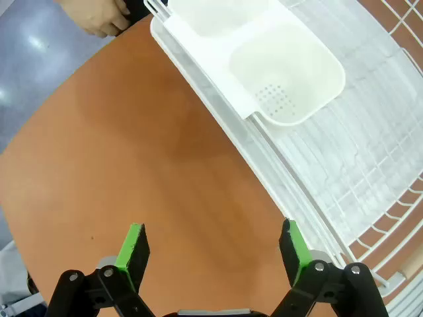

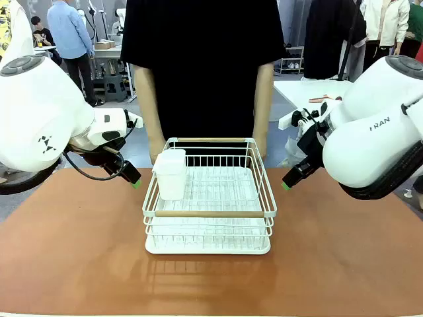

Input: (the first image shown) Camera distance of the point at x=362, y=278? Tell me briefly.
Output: Depth: 0.080m.
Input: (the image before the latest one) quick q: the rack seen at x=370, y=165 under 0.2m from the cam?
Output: nope
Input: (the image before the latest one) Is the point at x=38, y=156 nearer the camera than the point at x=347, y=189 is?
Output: nope
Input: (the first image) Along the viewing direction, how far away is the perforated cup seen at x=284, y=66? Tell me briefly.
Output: Roughly 0.301m.
